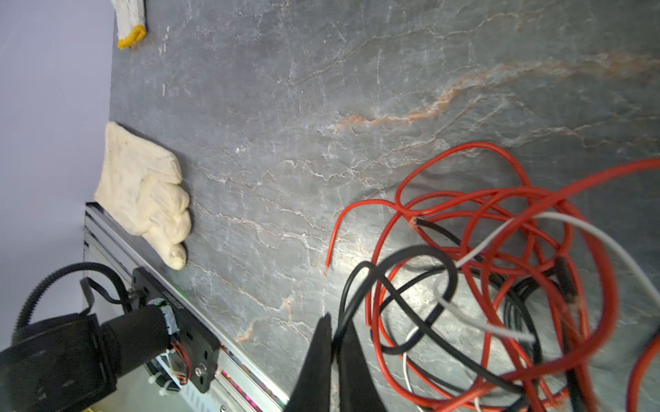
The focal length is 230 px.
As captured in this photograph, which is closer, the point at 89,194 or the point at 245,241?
the point at 245,241

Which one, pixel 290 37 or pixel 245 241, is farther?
pixel 245 241

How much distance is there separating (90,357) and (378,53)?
0.36m

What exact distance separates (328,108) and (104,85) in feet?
1.49

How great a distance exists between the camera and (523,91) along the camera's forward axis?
12.8cm

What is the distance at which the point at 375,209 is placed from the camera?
0.17 m

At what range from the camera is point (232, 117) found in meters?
0.24

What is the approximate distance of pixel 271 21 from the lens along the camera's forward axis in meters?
0.21

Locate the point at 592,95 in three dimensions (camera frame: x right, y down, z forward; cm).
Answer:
(12.9, -4.8, 11.5)

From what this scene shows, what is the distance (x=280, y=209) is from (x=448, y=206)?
142 millimetres

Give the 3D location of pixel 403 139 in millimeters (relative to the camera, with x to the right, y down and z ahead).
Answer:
(48, -38, 160)

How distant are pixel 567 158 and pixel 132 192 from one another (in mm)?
468

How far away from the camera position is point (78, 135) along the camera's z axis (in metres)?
0.40

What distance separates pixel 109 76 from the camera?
39.1cm

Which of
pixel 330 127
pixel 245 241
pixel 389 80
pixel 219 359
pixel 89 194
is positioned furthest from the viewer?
pixel 89 194

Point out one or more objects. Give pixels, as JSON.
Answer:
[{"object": "black cable", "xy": [375, 273]}]

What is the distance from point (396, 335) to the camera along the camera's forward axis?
17.0 cm

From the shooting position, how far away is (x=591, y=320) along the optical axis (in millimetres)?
119
